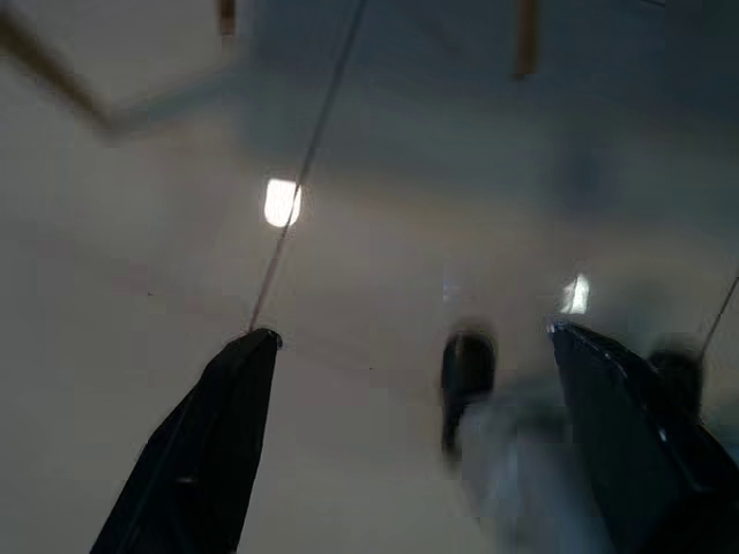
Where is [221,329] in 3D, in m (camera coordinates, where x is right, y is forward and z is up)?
(-0.235, 0.728, -0.085)

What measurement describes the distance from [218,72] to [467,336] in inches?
22.45

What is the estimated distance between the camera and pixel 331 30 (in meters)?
0.695

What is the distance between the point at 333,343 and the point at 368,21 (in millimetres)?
477

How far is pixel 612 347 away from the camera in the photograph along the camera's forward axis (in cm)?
9.5

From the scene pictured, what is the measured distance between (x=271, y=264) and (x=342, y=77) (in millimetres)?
299

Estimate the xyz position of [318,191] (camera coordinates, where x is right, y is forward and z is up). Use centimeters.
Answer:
(-8.1, 70.3, 12.6)

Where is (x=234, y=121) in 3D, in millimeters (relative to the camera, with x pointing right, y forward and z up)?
(-217, 742, 243)

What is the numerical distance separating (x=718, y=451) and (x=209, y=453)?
0.254ft

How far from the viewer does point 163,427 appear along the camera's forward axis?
0.077 meters

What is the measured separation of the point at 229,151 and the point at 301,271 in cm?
22.8

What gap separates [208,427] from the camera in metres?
0.074

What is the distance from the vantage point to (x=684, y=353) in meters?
0.631

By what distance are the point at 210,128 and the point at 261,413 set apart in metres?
0.745

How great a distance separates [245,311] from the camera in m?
0.720

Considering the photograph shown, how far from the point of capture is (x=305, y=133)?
27.97 inches

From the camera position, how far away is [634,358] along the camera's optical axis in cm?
8.8

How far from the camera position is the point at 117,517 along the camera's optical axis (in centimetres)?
6.5
